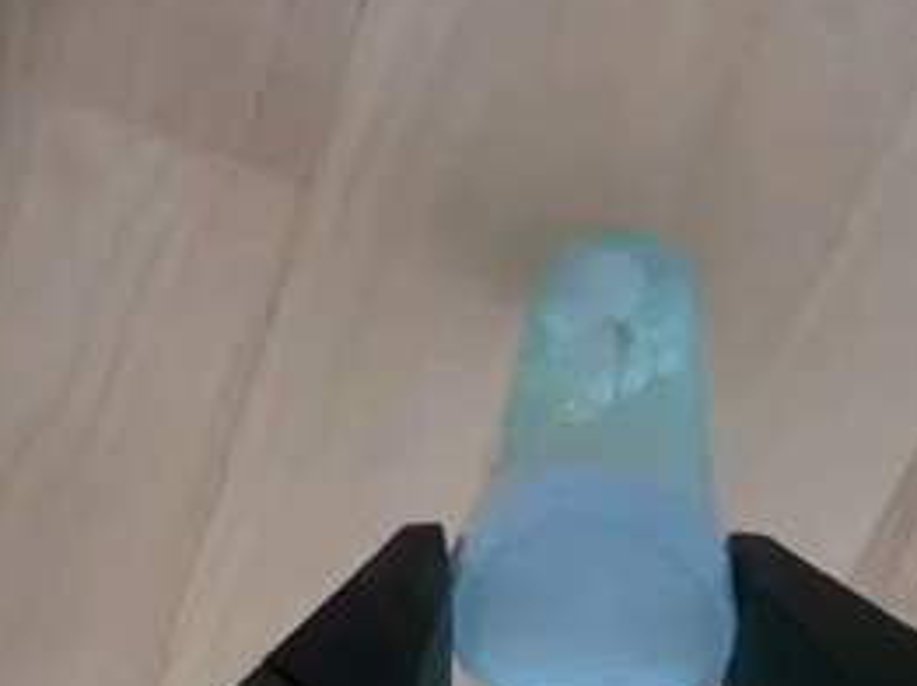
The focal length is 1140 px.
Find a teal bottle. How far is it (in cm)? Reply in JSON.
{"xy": [589, 533], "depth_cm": 9.4}
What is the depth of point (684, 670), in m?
0.095
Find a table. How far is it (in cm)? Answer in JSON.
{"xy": [71, 211], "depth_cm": 15.2}
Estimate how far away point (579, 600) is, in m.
0.095
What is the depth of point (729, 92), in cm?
14.5
